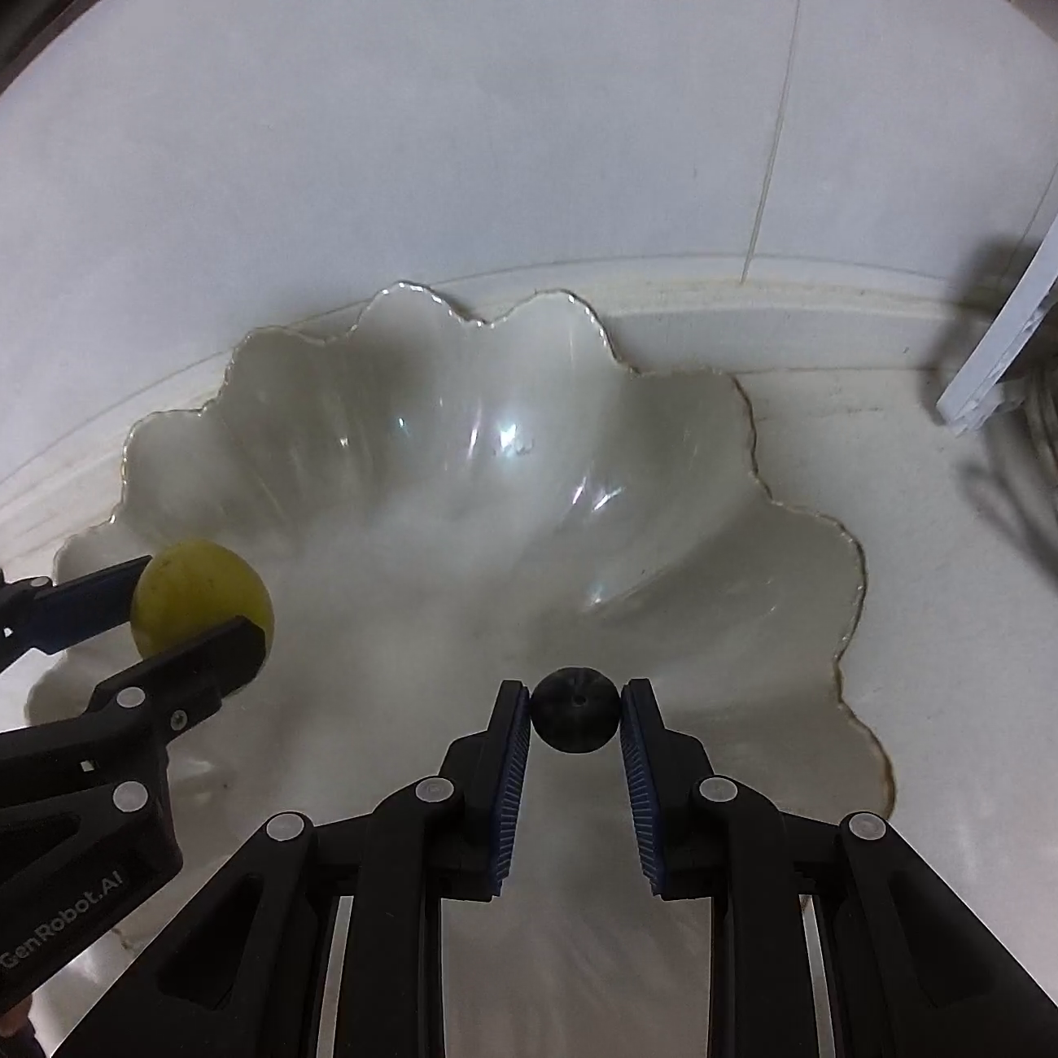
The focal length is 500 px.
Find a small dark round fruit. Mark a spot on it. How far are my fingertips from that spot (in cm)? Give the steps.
Where the fingertips would meet: at (579, 697), depth ~ 12.9 cm
Small dark round fruit: at (574, 709), depth ~ 11.4 cm
Forward = object depth - fingertip depth = 11.4 - 12.9 = -1.5 cm
Right of the fingertips ~ -0.1 cm
Down from the fingertips ~ -0.1 cm
Total distance = sqrt(forward**2 + right**2 + down**2) = sqrt((-1.5)**2 + (-0.1)**2 + (-0.1)**2) = 1.5 cm
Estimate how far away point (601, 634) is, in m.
0.165
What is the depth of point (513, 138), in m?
0.124
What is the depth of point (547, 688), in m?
0.119
